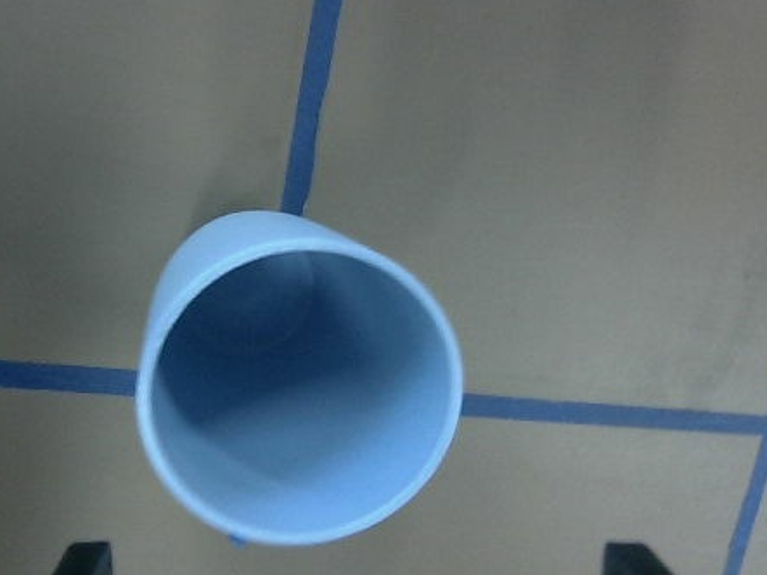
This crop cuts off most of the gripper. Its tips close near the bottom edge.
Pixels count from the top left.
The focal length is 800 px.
To face the blue plastic cup located at (277, 328) head-on, the hand should translate 0.017 metres left and 0.023 metres up.
Along where the gripper points, the separation between its tips and the blue plastic cup located at (277, 328) is 0.141 metres.
